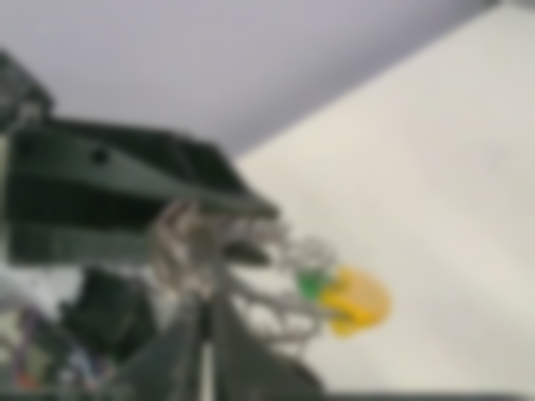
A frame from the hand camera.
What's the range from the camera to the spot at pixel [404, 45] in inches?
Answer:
37
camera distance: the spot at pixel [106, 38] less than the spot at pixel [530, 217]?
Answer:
no
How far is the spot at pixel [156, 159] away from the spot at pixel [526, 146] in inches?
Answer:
22
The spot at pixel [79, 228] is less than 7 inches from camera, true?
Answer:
no
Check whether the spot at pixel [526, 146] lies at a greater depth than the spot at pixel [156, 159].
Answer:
yes
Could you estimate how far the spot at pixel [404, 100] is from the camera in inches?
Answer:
32
